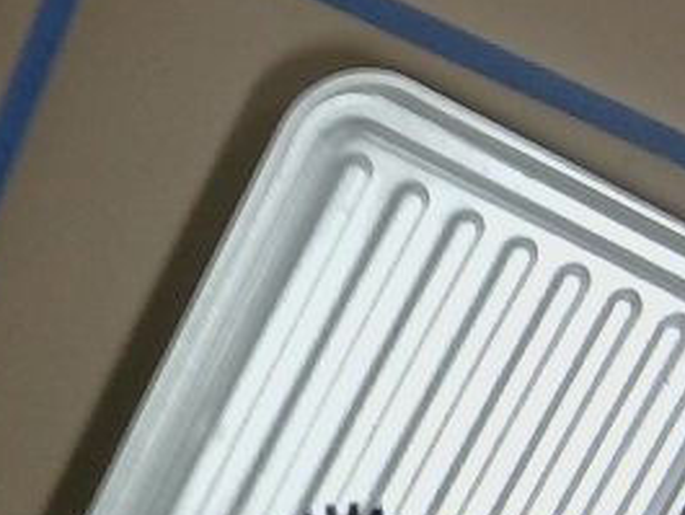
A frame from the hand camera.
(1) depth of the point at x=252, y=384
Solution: Roughly 365 mm
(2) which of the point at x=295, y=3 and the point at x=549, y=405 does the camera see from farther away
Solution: The point at x=549, y=405
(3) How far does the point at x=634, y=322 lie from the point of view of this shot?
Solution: Roughly 390 mm
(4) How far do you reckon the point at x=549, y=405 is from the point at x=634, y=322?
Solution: Roughly 38 mm
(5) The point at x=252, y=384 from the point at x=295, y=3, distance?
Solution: Roughly 114 mm
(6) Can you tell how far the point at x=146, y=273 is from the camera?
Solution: Roughly 350 mm
